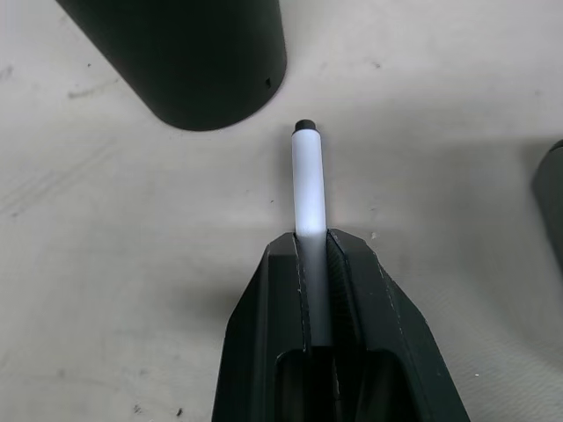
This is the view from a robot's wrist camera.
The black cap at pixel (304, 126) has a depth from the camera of 11.2 cm.
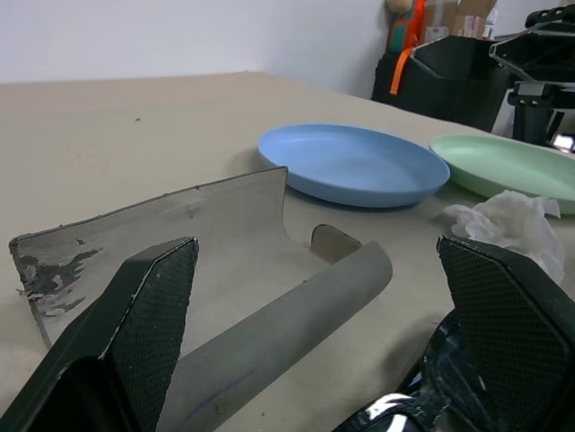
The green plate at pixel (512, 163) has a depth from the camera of 47.2 cm.
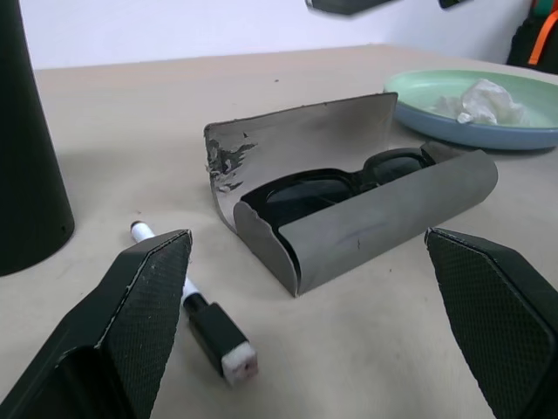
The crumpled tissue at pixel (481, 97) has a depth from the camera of 31.1 cm.
